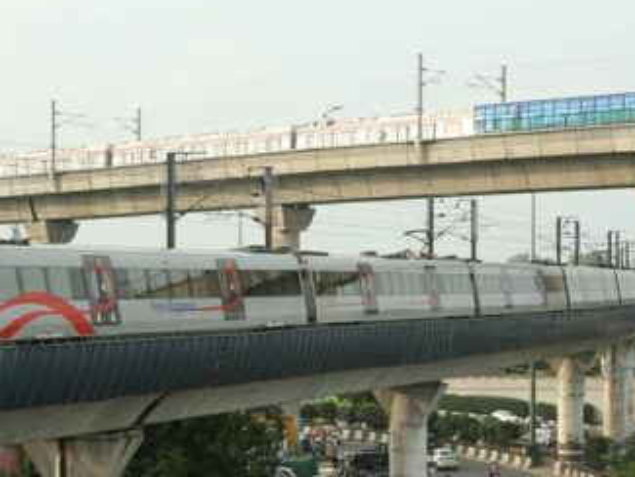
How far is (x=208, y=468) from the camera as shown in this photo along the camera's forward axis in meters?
48.6

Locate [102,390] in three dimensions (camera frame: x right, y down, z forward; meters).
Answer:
(-4.73, 3.33, 31.57)

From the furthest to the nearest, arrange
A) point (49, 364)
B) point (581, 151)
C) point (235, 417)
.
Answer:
1. point (581, 151)
2. point (235, 417)
3. point (49, 364)

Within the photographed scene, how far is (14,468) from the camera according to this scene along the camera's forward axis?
148ft

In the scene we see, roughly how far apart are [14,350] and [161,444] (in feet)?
60.6

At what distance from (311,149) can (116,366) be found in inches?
1702

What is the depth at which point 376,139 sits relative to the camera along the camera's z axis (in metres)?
78.9

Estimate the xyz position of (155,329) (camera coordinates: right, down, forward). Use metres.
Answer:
(-4.10, 2.30, 36.39)

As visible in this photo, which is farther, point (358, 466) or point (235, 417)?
point (358, 466)

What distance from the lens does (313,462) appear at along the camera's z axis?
70566mm

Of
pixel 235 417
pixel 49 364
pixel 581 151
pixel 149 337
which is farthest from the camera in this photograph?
pixel 581 151

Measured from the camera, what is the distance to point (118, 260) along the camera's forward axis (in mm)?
35308

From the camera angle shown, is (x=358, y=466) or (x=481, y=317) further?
(x=358, y=466)

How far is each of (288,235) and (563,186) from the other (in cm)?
1647

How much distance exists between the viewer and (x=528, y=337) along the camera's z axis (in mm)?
58219

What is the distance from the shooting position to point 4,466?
1894 inches

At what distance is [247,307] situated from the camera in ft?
133

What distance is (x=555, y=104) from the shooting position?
74.0m

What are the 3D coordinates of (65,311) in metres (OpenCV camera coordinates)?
(-5.84, 1.70, 33.34)

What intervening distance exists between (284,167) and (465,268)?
71.5ft

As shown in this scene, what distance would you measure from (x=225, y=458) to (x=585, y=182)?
27356 mm

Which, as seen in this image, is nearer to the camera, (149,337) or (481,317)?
(149,337)

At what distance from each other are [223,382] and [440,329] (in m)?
13.5
